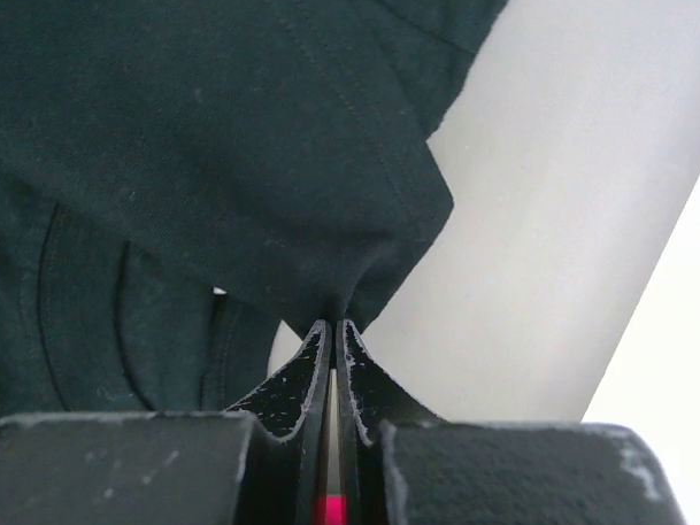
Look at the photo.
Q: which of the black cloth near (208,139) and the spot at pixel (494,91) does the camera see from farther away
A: the spot at pixel (494,91)
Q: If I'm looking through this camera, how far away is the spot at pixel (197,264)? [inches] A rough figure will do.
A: 6 inches
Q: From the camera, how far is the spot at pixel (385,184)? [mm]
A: 176 millimeters
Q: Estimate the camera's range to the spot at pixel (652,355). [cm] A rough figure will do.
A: 32 centimeters
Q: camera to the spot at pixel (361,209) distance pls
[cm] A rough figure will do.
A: 18 centimeters
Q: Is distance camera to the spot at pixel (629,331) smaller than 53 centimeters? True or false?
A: true
